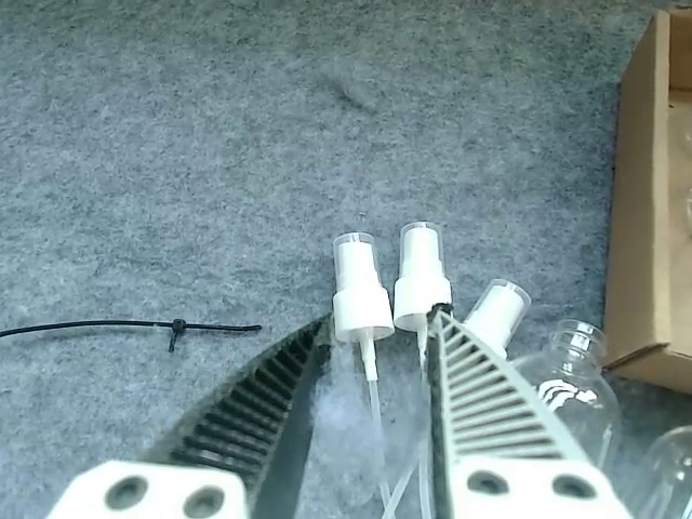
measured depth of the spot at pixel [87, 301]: 21.2 centimeters
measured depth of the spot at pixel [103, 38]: 27.5 centimeters
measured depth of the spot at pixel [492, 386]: 10.4 centimeters
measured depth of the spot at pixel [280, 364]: 11.2 centimeters
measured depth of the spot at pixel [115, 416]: 19.2 centimeters
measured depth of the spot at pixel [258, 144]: 24.0 centimeters
